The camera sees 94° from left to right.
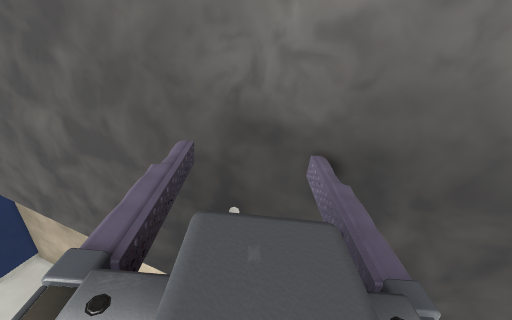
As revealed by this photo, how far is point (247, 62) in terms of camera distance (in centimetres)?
15.9

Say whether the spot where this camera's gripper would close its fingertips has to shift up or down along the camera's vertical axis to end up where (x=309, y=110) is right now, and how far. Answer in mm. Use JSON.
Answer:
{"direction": "up", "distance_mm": 32}

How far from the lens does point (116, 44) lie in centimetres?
18.9

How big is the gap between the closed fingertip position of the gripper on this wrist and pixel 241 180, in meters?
0.04

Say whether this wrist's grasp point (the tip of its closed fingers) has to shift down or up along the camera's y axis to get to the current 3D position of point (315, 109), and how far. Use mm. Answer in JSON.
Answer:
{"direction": "up", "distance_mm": 32}

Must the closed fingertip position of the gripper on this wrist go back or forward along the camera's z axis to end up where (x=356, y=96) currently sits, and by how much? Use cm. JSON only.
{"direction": "back", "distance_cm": 2.4}

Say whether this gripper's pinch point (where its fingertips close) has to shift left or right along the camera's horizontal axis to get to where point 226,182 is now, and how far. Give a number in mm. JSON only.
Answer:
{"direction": "left", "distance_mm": 23}

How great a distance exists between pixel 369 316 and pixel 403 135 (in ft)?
0.45

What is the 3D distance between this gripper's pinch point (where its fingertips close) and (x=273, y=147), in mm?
21

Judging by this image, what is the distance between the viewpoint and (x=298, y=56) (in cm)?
14.6

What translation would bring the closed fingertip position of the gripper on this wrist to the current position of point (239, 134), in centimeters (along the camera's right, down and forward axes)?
(-1.0, -1.9, 1.6)

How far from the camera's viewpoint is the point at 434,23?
118 mm

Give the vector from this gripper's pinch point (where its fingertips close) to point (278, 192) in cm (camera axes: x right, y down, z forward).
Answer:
(2.1, 2.7, 2.7)

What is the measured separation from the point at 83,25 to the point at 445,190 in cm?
29.0

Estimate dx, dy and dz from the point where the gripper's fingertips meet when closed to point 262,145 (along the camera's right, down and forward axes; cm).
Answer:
(0.8, -1.0, 1.3)

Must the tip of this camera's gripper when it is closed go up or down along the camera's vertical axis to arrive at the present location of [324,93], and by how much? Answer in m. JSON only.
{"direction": "up", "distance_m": 0.041}

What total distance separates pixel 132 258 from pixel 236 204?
0.457 ft

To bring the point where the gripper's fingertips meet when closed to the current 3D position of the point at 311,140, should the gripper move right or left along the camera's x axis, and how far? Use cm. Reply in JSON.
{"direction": "right", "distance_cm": 4.1}

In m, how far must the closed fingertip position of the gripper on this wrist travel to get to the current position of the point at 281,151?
0.03

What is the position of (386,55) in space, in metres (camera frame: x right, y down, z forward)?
(0.071, -0.057, 0.130)
